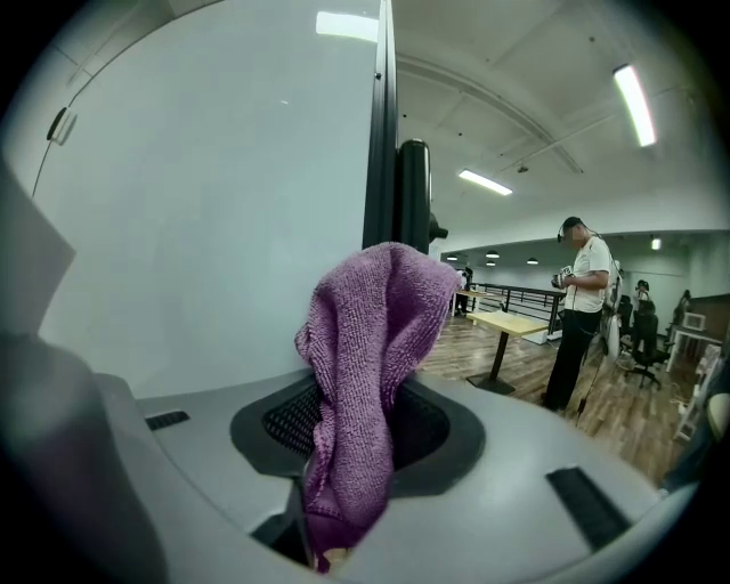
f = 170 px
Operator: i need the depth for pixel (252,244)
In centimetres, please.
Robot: That's 9.9 centimetres.
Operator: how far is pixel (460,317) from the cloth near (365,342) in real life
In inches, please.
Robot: Around 207.2 inches.
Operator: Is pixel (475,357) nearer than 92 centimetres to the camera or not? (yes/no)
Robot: No.
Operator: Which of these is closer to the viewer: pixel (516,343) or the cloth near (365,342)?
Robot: The cloth near (365,342) is in front.
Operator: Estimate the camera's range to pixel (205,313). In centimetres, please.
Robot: 9.6 centimetres from the camera.
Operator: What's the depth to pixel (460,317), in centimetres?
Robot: The depth is 447.0 centimetres.
